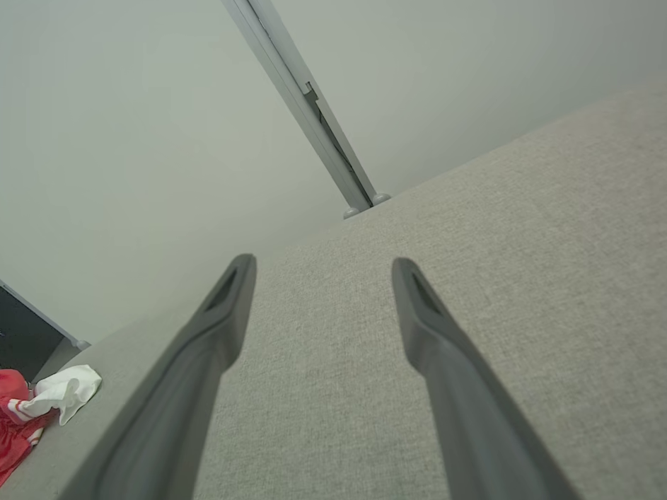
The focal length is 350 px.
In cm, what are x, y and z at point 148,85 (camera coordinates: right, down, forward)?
(-33.9, -30.2, 61.9)

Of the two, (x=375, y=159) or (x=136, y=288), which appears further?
(x=136, y=288)

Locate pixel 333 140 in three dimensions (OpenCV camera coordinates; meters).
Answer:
(0.000, -0.214, 0.671)

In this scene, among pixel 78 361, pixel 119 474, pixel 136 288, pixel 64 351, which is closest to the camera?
pixel 119 474

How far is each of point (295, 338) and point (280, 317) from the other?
0.133 ft

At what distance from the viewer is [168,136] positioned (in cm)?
66.9

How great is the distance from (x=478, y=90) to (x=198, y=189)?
0.573 meters

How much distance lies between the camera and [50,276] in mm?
902

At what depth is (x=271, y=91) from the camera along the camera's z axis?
61.4cm

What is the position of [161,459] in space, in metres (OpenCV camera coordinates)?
(-0.027, 0.033, 0.054)

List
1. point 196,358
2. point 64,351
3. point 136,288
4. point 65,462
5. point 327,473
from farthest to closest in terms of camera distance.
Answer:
1. point 64,351
2. point 136,288
3. point 65,462
4. point 327,473
5. point 196,358

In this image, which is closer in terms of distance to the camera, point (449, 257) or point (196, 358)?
point (196, 358)

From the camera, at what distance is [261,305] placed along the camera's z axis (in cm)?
35.8

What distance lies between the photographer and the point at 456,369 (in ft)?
0.229

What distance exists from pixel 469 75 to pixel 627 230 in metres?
0.469

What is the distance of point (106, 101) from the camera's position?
2.092ft

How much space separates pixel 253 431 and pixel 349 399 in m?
0.075

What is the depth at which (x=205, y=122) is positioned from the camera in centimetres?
65.1

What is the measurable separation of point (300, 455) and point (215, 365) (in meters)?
0.163

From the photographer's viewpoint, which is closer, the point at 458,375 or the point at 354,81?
the point at 458,375

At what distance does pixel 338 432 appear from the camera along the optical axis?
0.204 m

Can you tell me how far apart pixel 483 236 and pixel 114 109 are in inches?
27.75

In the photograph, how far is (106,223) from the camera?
0.795m
